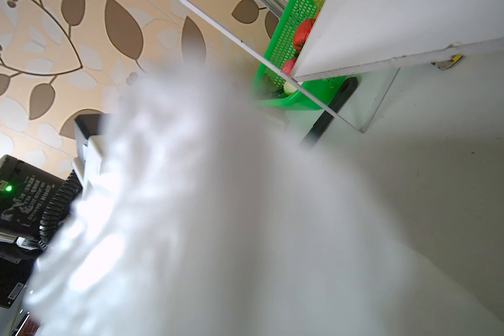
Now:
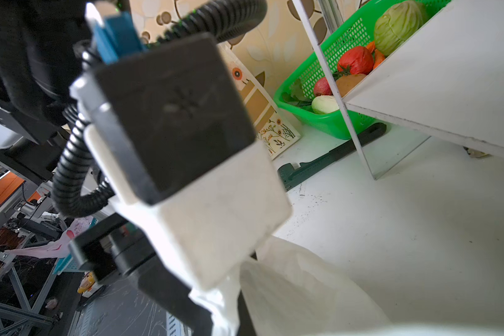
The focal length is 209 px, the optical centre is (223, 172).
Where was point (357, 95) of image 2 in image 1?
[300, 66]
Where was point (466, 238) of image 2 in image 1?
[466, 151]
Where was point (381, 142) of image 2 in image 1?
[359, 94]
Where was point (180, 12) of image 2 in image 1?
[144, 67]
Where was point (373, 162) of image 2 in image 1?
[357, 117]
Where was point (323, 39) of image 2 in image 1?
[274, 28]
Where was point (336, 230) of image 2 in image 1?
[343, 197]
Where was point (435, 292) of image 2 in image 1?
[454, 219]
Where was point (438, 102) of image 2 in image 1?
[361, 40]
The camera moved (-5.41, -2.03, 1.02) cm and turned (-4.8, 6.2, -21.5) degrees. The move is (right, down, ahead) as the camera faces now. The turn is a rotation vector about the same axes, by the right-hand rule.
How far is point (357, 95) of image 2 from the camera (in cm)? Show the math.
Match in image 1: (300, 66)
Lens distortion: small, but non-square pixels can throw off triangulation
Depth by eye: about 27.1 cm
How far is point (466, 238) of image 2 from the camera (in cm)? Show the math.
Match in image 1: (466, 151)
Lens distortion: small
Without the rotation = (466, 151) rotated by (4.8, -6.2, 21.5) degrees = (413, 214)
Parallax in x = 413 - 466 = -53 px
Pixels from centre = 413 - 223 = 190 px
Depth = (focal length * move right - pixels from centre * move ahead) / parallax = (209 * (-5.41) - 190 * 1.02) / (-53) = (-1130.69 - 193.8) / (-53) = -1324.49 / (-53) = 25.0 cm
